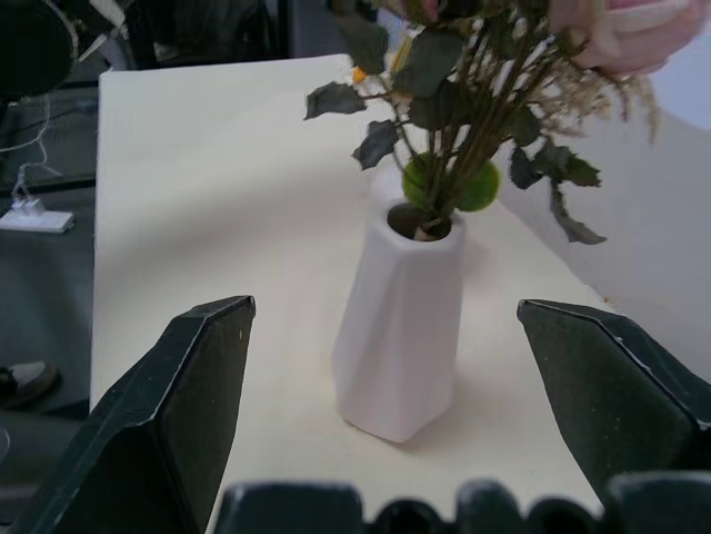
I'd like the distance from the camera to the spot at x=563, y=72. Somewhere near 0.146 m.
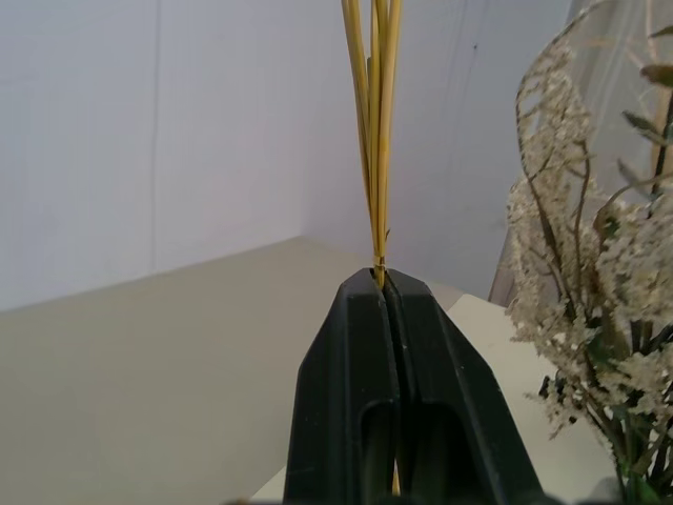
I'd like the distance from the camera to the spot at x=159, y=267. Somewhere near 0.639 m.
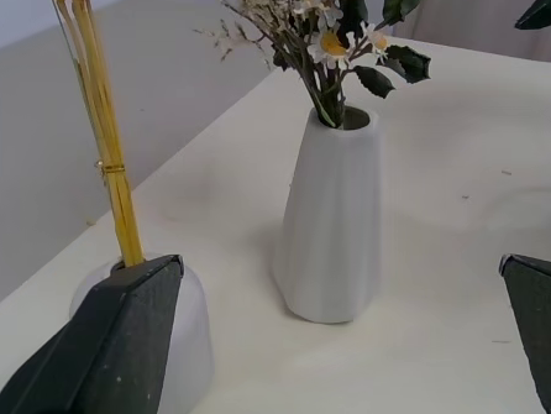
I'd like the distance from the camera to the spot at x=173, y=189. Somewhere near 0.458 m.
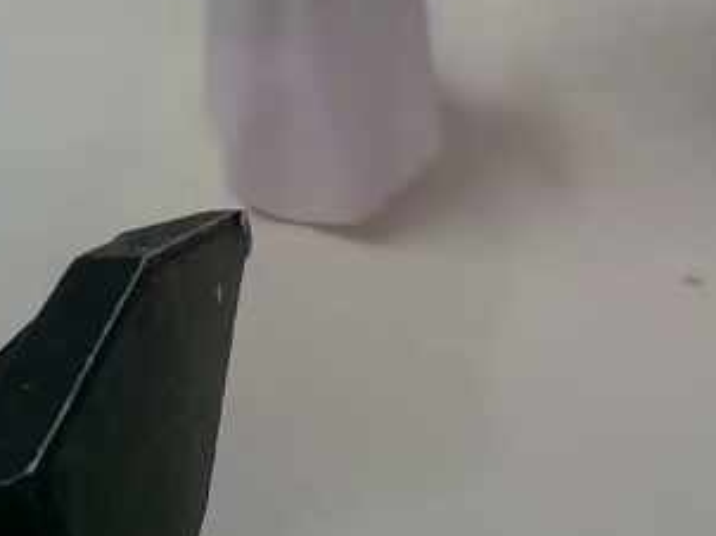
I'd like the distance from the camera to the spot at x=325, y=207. Somewhere near 0.308 m.
